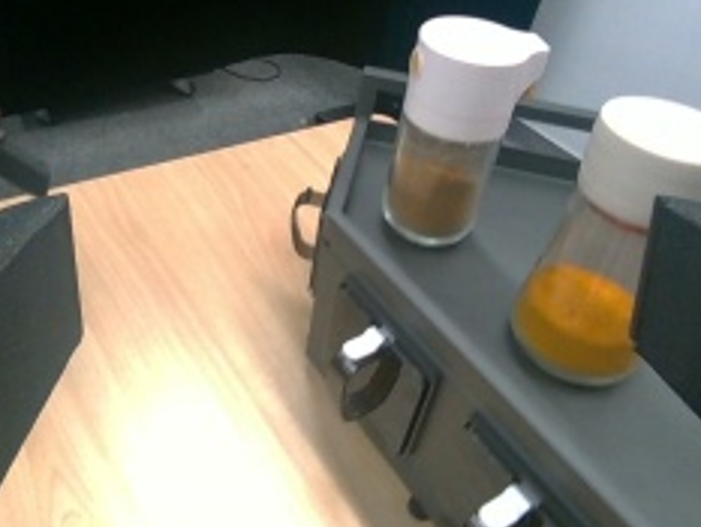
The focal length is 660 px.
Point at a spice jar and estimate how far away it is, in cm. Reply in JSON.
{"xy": [663, 152], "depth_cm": 25.7}
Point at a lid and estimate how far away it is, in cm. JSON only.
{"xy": [476, 64], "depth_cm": 32.7}
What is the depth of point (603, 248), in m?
0.290
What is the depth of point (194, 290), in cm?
54.1
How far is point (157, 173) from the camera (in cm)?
67.5
